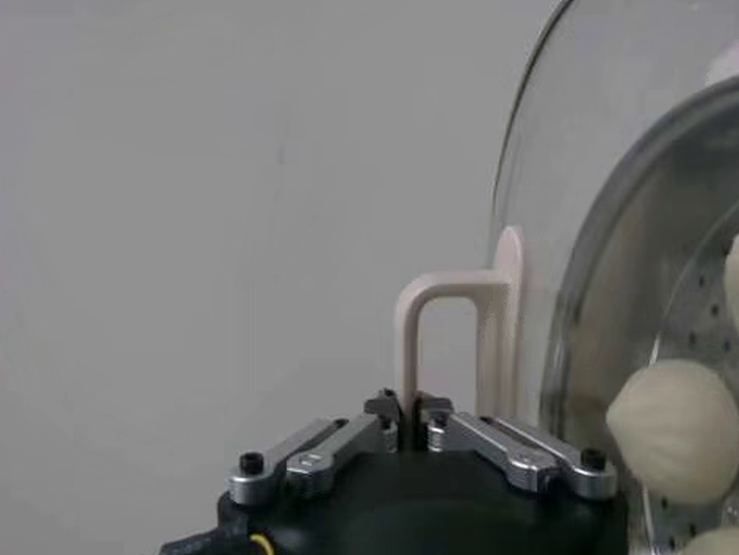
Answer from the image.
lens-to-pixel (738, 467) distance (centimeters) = 25.2
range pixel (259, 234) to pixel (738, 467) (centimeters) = 43.4
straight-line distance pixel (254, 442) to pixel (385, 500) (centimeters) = 43.0
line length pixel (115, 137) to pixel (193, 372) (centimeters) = 25.6
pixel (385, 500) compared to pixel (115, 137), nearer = pixel (385, 500)
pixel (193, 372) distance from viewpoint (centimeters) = 54.0
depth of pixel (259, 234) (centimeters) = 53.4
